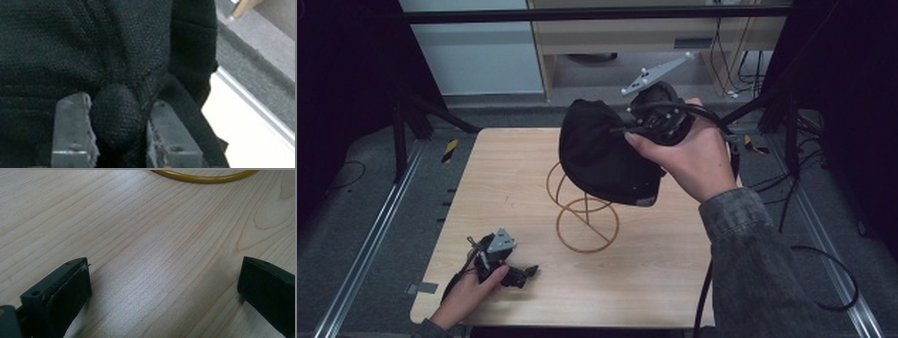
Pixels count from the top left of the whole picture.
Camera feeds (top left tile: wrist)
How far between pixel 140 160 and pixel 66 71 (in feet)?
0.110

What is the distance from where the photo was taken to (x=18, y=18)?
4.38 inches

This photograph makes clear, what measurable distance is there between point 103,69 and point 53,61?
0.015 meters

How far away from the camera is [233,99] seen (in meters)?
0.601

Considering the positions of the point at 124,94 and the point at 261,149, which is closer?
the point at 124,94

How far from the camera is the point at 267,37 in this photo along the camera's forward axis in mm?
1628

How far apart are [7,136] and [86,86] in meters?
0.038

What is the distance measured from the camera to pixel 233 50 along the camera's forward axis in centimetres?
152.7

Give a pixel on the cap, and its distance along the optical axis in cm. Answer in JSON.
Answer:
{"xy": [60, 52], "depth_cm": 10.5}

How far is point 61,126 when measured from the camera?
8.5 cm

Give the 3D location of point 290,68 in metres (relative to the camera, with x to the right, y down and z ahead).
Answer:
(0.554, -0.059, 1.553)

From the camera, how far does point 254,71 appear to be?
1489 millimetres

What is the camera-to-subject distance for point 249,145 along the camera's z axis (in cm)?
55.7

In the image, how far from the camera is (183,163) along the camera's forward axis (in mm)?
79

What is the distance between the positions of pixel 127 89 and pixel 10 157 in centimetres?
5.5

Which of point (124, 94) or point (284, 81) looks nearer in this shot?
point (124, 94)

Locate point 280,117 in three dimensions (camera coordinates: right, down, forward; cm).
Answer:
(46.6, 12.4, 138.8)

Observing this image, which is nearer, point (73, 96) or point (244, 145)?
point (73, 96)
